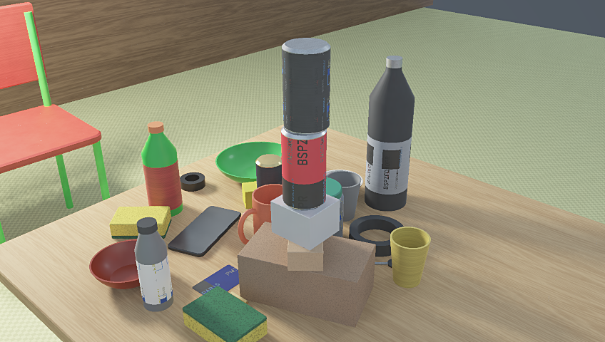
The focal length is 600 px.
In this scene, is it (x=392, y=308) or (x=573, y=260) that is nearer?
(x=392, y=308)

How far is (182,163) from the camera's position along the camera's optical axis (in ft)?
9.528

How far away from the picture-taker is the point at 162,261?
934 millimetres

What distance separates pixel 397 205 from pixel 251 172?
352mm

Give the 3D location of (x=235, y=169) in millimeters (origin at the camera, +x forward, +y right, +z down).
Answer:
(1391, -154, -2)

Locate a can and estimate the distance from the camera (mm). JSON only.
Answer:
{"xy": [306, 85], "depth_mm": 801}

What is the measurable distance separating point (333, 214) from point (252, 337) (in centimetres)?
21.9

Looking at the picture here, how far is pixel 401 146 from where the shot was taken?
3.845 ft

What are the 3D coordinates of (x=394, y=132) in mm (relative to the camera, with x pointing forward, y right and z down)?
(1154, 176, -73)

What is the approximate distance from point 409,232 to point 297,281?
0.728 ft

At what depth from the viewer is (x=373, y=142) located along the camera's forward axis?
1182mm

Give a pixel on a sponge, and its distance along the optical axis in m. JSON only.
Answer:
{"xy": [224, 318], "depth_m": 0.903}

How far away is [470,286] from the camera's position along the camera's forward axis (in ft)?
3.340

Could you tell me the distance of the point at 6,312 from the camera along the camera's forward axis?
6.428 ft

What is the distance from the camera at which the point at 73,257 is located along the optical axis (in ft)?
3.612

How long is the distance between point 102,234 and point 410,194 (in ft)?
2.096

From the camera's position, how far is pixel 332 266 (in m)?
0.925

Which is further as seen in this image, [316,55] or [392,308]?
[392,308]

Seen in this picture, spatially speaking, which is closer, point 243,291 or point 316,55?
point 316,55

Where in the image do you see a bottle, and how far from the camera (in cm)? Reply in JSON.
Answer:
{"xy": [161, 170], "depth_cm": 117.1}
